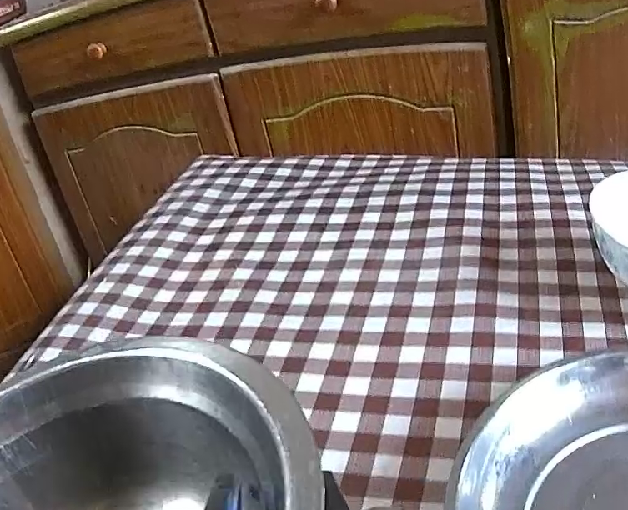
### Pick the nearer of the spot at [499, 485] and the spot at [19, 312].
The spot at [499, 485]

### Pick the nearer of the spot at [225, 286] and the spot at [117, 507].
The spot at [117, 507]

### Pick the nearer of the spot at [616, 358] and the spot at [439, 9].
The spot at [616, 358]

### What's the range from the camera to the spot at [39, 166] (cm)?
Approximately 105 centimeters

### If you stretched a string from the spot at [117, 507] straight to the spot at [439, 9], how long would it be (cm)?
Approximately 69 centimeters

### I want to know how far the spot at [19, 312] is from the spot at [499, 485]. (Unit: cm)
Approximately 104 centimeters

